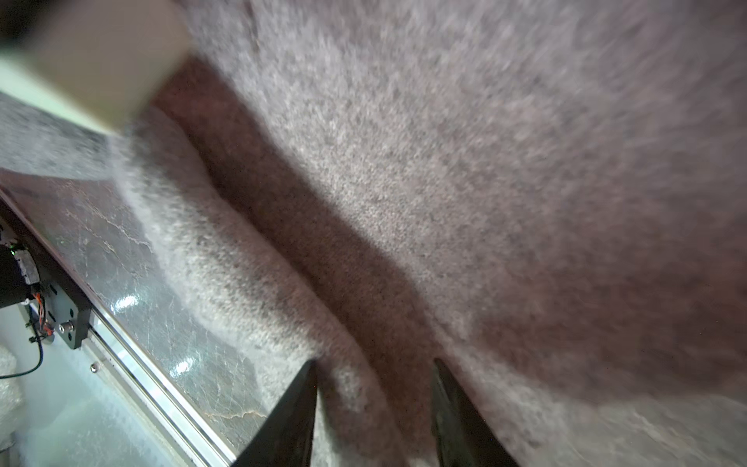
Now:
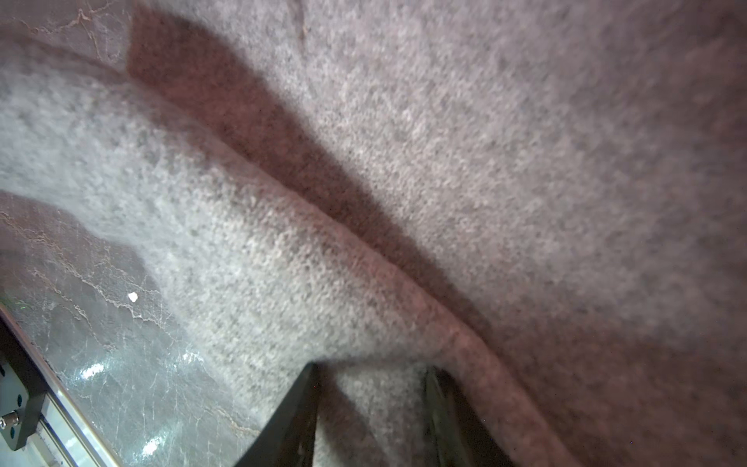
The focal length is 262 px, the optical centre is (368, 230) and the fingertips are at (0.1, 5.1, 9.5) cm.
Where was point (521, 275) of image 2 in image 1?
[406, 249]
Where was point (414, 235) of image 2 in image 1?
[338, 216]
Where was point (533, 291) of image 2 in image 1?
[412, 261]
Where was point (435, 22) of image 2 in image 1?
[350, 53]
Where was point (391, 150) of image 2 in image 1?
[323, 150]
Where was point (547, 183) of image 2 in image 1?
[424, 186]
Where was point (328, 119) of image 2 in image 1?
[278, 121]
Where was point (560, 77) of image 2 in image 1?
[432, 109]
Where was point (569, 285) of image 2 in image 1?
[433, 258]
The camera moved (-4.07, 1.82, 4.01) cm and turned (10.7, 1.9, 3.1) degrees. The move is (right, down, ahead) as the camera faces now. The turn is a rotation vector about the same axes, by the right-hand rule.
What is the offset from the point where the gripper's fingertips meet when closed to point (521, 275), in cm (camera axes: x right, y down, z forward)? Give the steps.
Match in image 1: (406, 249)
Lens distortion: small
With the camera's turn undone = (406, 249) rotated by (-10.7, -1.9, -3.1) degrees = (401, 297)
Disparity in x = 401 − 521 = -120 px
Pixels from centre = 401 − 368 = 33 px
Depth = (focal length × move right − pixels from centre × move ahead) ÷ disparity = (262 × (-4.07) − 33 × 4.01) ÷ (-120) = (-1066.34 − 132.33) ÷ (-120) = -1198.67 ÷ (-120) = 10.0 cm
Right of the camera = (x − centre x) × depth ÷ focal length = (521 − 368) × 10.0 ÷ 262 = 5.8 cm
Down from the camera = (y − centre y) × depth ÷ focal length = (275 − 230) × 10.0 ÷ 262 = 1.7 cm
Offset = (right, down, depth) − fingertips = (5.8, 1.7, 10.0) − (0.1, 5.1, 9.5) = (5.7, -3.4, 0.5) cm
Is that point where the fingertips would close? no
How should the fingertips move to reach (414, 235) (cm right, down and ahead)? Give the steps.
Match in image 1: (338, 216)
Lens distortion: small
With the camera's turn undone = (338, 216) rotated by (-10.7, -1.9, -3.1) degrees = (329, 267)
Disparity in x = 329 − 414 = -85 px
Pixels from centre = 329 − 368 = -39 px
Depth = (focal length × move right − pixels from centre × move ahead) ÷ disparity = (262 × (-4.07) − (-39) × 4.01) ÷ (-85) = (-1066.34 − (-156.39)) ÷ (-85) = -909.95 ÷ (-85) = 10.7 cm
Right of the camera = (x − centre x) × depth ÷ focal length = (414 − 368) × 10.7 ÷ 262 = 1.9 cm
Down from the camera = (y − centre y) × depth ÷ focal length = (235 − 230) × 10.7 ÷ 262 = 0.2 cm
Offset = (right, down, depth) − fingertips = (1.9, 0.2, 10.7) − (0.1, 5.1, 9.5) = (1.8, -4.9, 1.2) cm
Is that point where the fingertips would close? no
